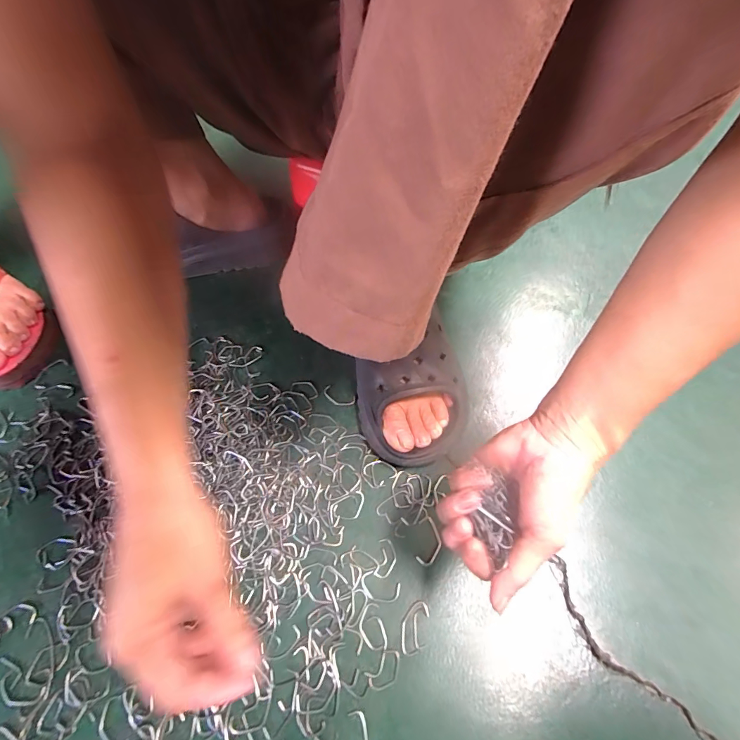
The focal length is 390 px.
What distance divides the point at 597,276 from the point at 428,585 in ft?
1.41

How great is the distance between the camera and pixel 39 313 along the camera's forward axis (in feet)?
1.43

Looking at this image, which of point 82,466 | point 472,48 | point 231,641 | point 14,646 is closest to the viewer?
point 472,48

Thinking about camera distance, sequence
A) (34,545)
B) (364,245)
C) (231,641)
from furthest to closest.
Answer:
1. (34,545)
2. (231,641)
3. (364,245)

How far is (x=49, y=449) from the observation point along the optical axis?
386mm

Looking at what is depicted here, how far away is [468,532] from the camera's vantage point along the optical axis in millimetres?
242

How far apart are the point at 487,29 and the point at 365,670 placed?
14.52 inches

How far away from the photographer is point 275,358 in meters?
0.44

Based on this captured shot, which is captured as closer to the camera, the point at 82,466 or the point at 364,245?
the point at 364,245

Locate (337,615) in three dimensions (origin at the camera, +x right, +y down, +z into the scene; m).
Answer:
(-0.026, 0.195, 0.312)

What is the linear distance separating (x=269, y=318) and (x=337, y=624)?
319mm

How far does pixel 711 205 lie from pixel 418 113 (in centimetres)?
19.3

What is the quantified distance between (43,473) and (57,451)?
2.3cm

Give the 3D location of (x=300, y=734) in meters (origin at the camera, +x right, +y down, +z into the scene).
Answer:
(-0.049, 0.258, 0.277)

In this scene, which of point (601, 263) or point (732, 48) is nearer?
point (732, 48)

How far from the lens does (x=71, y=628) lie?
0.31 meters

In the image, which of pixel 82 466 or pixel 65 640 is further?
pixel 82 466

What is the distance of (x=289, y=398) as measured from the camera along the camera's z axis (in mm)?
412

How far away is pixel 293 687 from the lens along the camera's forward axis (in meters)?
0.29

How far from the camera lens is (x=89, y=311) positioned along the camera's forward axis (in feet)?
0.72

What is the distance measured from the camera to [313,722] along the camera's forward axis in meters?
0.28

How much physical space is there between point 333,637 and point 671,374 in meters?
0.30

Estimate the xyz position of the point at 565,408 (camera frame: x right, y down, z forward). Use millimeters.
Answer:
(127, 25, 254)
